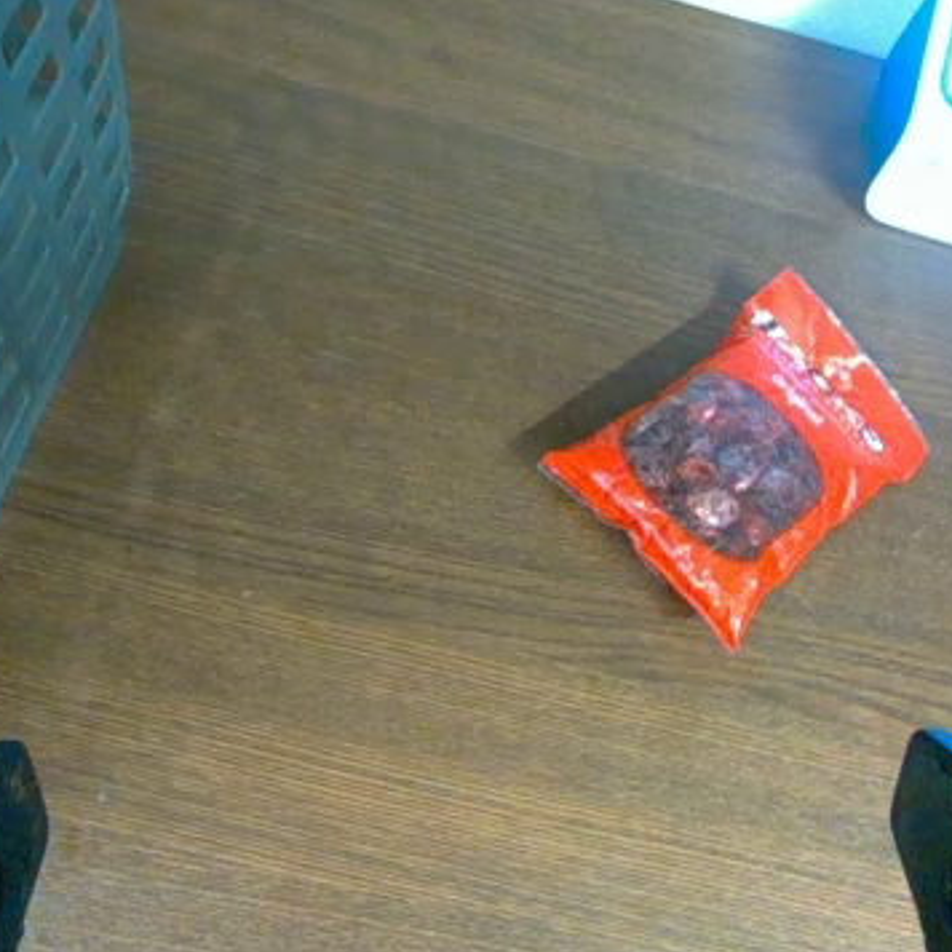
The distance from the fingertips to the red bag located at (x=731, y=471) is 309 millimeters.
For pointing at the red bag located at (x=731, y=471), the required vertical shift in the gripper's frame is down.
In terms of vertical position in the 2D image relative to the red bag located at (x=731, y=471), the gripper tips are further down.
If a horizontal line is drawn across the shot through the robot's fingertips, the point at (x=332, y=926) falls below it.
